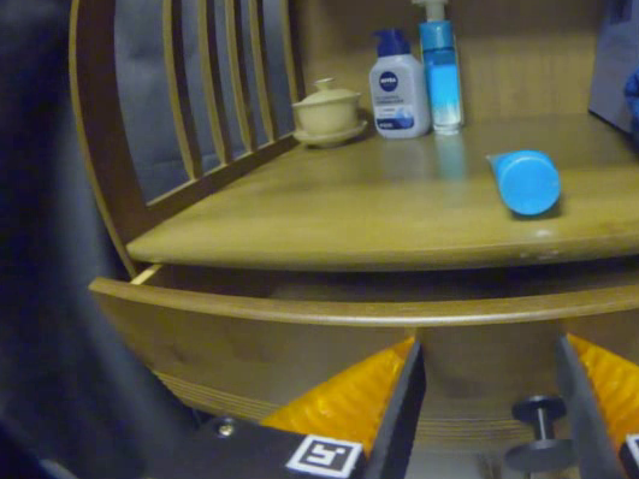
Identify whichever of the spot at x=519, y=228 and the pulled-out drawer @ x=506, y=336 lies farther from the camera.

spot at x=519, y=228

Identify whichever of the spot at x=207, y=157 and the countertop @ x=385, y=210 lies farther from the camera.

spot at x=207, y=157

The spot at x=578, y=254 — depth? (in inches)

5.8

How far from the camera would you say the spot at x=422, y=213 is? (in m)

0.216

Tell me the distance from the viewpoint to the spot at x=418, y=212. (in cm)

22.0

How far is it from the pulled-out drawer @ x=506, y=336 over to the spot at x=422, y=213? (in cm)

10.8

